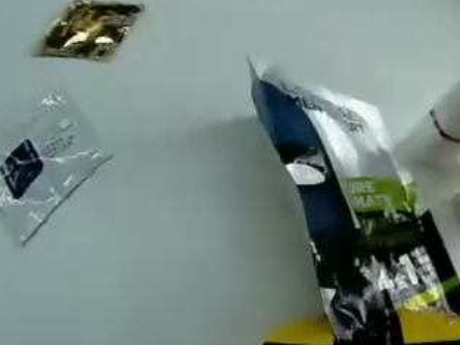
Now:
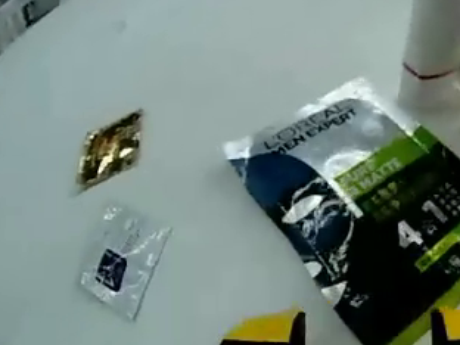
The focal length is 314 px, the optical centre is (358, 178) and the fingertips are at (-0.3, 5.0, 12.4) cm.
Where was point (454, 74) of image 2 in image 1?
out of view
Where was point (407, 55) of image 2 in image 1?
[440, 107]
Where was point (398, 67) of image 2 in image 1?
[420, 113]
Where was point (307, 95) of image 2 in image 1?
[321, 87]
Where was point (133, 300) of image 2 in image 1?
[32, 219]
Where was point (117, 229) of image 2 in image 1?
[50, 121]
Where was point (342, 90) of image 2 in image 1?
[356, 104]
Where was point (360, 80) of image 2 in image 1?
[372, 107]
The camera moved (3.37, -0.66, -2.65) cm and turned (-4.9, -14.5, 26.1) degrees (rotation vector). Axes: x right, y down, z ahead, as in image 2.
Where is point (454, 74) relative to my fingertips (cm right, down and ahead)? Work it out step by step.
In image 1: out of view, so can't triangulate
Depth by eye ~ 20.0 cm
Right of the camera ~ 6.6 cm
Down from the camera ~ -7.2 cm
Offset = (right, down, depth) - fingertips = (6.6, -7.2, 20.0) - (-0.3, 5.0, 12.4) = (6.9, -12.2, 7.6) cm
Between the fingers? no
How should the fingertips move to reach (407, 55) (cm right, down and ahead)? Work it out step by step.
In image 1: (440, 107)
Lens distortion: small
Corrected for the turn = (440, 107) rotated by (4.9, 14.5, -26.1) degrees = (481, 19)
Shift in x = 481 - 407 = 74 px
Pixels from centre = 481 - 358 = 123 px
Depth = (focal length * move right - pixels from centre * move ahead) / shift = (314 * 3.37 - 123 * (-2.65)) / 74 = (1058.18 - (-325.95)) / 74 = 1384.13 / 74 = 18.7 cm
Right of the camera ~ 3.2 cm
Down from the camera ~ -7.9 cm
Offset = (right, down, depth) - fingertips = (3.2, -7.9, 18.7) - (-0.3, 5.0, 12.4) = (3.5, -12.9, 6.3) cm
Between the fingers? no
